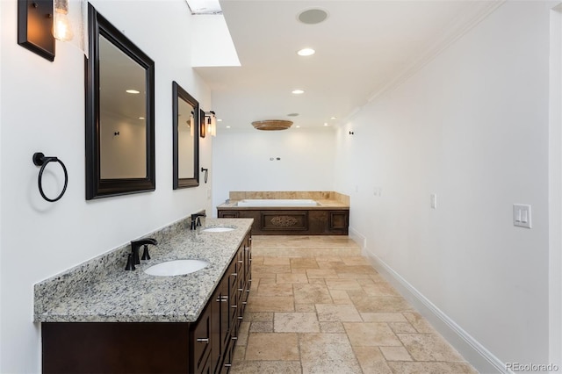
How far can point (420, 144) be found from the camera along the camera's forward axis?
2699 millimetres

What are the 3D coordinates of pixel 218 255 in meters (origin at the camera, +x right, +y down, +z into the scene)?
(-0.38, 0.42, 1.73)

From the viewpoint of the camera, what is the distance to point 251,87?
143 inches

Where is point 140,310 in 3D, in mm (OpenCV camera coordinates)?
(-512, 448, 1022)

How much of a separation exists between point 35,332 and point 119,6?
164 cm

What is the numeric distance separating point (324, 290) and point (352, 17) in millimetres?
2774

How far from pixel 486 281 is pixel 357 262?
2.58 meters

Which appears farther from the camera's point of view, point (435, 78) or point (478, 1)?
point (435, 78)

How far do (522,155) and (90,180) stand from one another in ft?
7.28

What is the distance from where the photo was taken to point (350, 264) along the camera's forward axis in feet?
14.1

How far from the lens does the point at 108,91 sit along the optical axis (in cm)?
146

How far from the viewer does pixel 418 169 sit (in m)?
2.73

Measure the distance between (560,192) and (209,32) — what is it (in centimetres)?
304

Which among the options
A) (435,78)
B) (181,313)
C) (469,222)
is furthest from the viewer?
(435,78)

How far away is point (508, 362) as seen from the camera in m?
1.65

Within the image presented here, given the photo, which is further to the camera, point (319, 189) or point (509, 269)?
point (319, 189)

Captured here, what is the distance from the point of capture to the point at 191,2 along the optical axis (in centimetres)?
281

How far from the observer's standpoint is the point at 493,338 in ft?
5.81

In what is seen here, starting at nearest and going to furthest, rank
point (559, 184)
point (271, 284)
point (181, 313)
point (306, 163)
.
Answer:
point (181, 313) → point (559, 184) → point (271, 284) → point (306, 163)

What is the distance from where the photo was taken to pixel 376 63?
2.87 metres

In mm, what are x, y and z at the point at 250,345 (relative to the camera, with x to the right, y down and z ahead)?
(-240, 1253, 2227)

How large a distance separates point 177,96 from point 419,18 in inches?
77.4

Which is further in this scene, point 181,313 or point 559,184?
point 559,184
